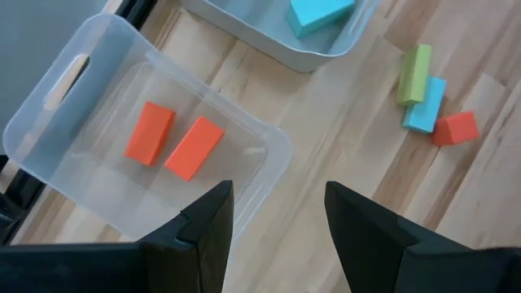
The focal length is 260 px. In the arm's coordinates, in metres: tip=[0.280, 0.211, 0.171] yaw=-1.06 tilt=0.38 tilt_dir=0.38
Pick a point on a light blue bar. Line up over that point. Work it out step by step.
Light blue bar: pixel (425, 104)
Going straight down, the gripper lands at: (263, 171)
Gap right in the image: about 0.181 m
Gap up in the image: about 0.074 m
Image right, in the arm's axes = (cos(yaw), sin(yaw)) = (cos(-1.06), sin(-1.06)) = (0.489, -0.872)
Image up, in the arm's axes = (-sin(yaw), cos(yaw)) = (0.872, 0.489)
Move = gap right * image right + gap up * image up = 0.181 * (0.489, -0.872) + 0.074 * (0.872, 0.489) = (0.153, -0.122) m
Goal = tip + move = (0.280, 0.211) + (0.153, -0.122) = (0.433, 0.089) m
Length of the move = sqrt(0.153^2 + (-0.122)^2) = 0.196 m
Already lined up (within 0.02 m)? 0.196 >= 0.02, so no
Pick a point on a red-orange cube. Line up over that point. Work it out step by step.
Red-orange cube: pixel (456, 129)
Going straight down, the gripper lands at: (263, 171)
Gap right in the image: about 0.206 m
Gap up in the image: about 0.045 m
Image right, in the arm's axes = (cos(yaw), sin(yaw)) = (cos(-1.06), sin(-1.06)) = (0.489, -0.872)
Image up, in the arm's axes = (-sin(yaw), cos(yaw)) = (0.872, 0.489)
Move = gap right * image right + gap up * image up = 0.206 * (0.489, -0.872) + 0.045 * (0.872, 0.489) = (0.140, -0.158) m
Goal = tip + move = (0.280, 0.211) + (0.140, -0.158) = (0.420, 0.053) m
Length of the move = sqrt(0.140^2 + (-0.158)^2) = 0.211 m
Already lined up (within 0.02 m)? 0.211 >= 0.02, so no
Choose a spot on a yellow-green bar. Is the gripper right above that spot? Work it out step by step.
Yellow-green bar: pixel (414, 74)
Going straight down, the gripper lands at: (263, 171)
Gap right in the image: about 0.161 m
Gap up in the image: about 0.103 m
Image right, in the arm's axes = (cos(yaw), sin(yaw)) = (cos(-1.06), sin(-1.06)) = (0.489, -0.872)
Image up, in the arm's axes = (-sin(yaw), cos(yaw)) = (0.872, 0.489)
Move = gap right * image right + gap up * image up = 0.161 * (0.489, -0.872) + 0.103 * (0.872, 0.489) = (0.169, -0.090) m
Goal = tip + move = (0.280, 0.211) + (0.169, -0.090) = (0.449, 0.121) m
Length of the move = sqrt(0.169^2 + (-0.090)^2) = 0.191 m
Lined up (within 0.02 m)? 0.191 >= 0.02, so no
